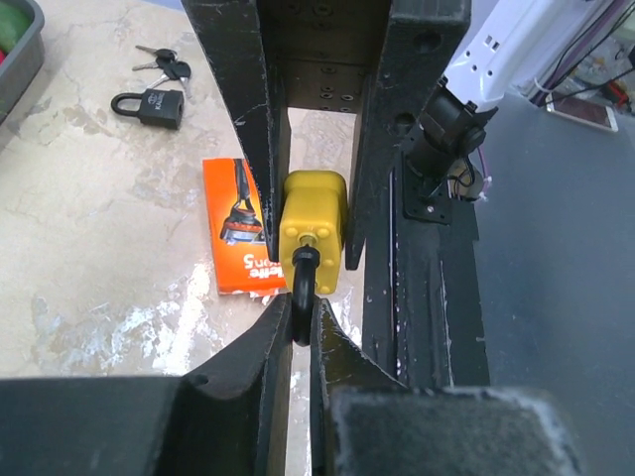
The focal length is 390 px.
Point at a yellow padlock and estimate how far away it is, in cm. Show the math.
Position in the image: (314, 213)
Edge pixels: (281, 227), (342, 234)
Span in the image = sqrt((342 - 281)^2 + (234 - 227)^2) = 61 px
True span ≈ 2.4 cm
Distance = focal length * true span / span in the image = 390 * 2.4 / 61 = 15.3 cm
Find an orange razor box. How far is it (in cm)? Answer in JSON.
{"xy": [243, 267], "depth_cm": 41.9}
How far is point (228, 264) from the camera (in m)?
0.416
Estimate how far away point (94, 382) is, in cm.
3.4
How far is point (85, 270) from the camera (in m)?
0.399
